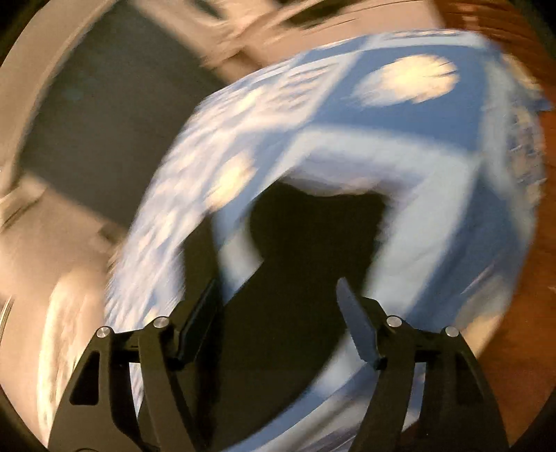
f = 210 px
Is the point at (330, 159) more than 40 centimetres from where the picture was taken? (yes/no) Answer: no
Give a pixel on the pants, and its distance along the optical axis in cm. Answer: (312, 250), 20.0 centimetres
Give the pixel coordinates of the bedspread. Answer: (399, 146)
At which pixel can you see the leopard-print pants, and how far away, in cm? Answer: I can't spot any leopard-print pants.
